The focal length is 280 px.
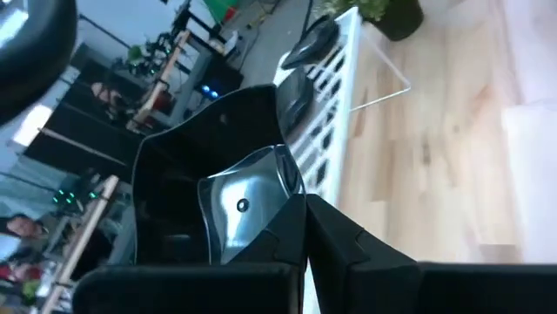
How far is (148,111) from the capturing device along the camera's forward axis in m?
3.057

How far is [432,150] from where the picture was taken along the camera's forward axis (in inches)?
13.48

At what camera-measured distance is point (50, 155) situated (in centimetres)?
331.0

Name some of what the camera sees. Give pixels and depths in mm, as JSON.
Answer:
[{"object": "mini shaped plate", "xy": [242, 207], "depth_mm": 138}]

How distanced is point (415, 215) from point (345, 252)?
29.8 cm

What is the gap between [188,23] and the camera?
3.843 metres

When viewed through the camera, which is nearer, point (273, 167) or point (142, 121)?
point (273, 167)

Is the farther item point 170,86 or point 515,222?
point 170,86

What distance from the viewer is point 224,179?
149mm

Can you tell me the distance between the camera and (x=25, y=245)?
7.996 ft

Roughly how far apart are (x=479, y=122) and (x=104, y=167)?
159.78 inches

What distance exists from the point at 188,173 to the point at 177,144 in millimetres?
17

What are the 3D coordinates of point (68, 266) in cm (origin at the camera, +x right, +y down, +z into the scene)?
(-160.3, 80.3, 210.6)

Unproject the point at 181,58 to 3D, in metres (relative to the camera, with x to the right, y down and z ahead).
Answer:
(-1.266, -1.292, 3.592)

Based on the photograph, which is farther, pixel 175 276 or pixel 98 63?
pixel 98 63

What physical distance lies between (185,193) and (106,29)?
14.271ft

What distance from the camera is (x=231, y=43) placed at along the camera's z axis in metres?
3.983

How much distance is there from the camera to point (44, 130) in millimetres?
3311
